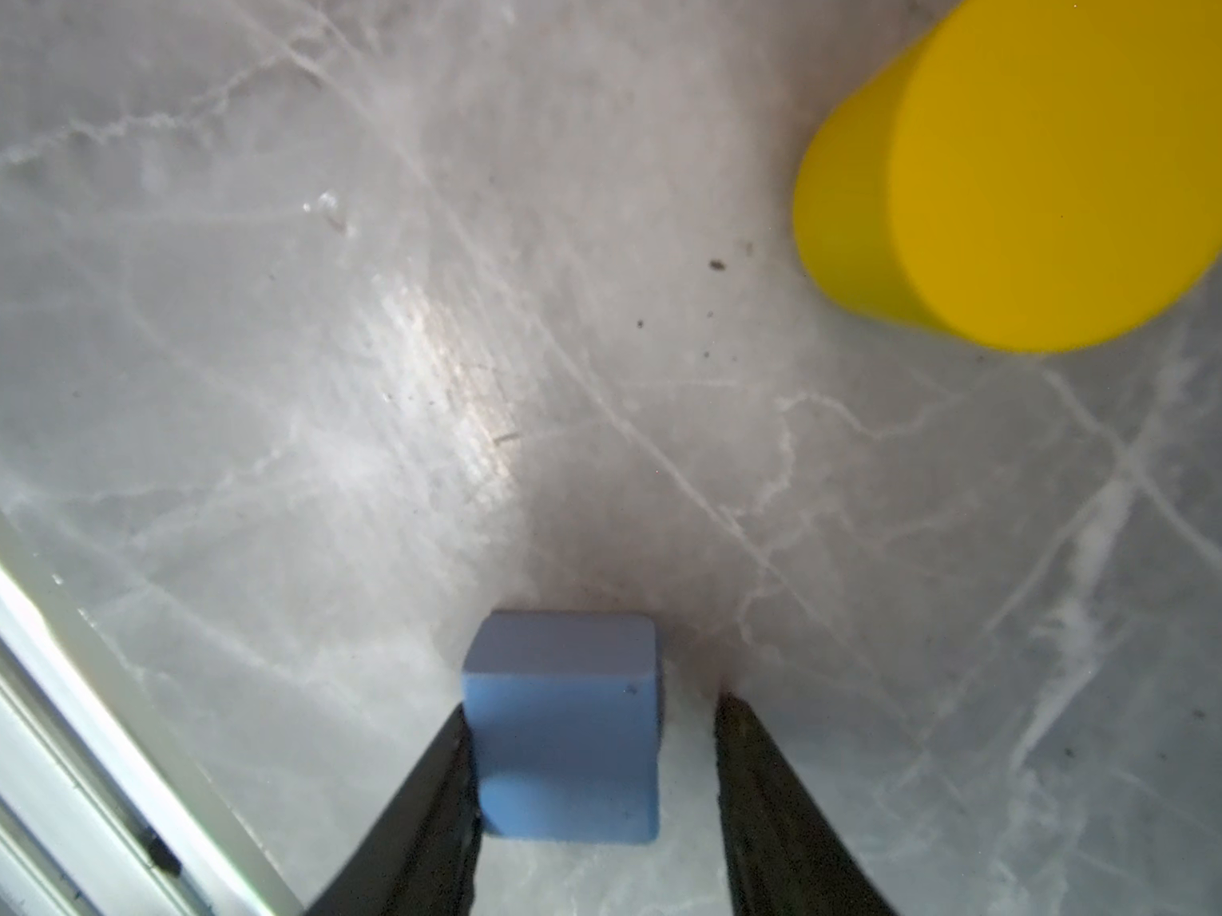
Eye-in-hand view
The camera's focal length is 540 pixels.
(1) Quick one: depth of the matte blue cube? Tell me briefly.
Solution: 78 mm.
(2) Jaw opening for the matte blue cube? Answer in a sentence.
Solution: It measures about 28 mm.
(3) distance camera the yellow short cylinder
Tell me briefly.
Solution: Approximately 45 mm.
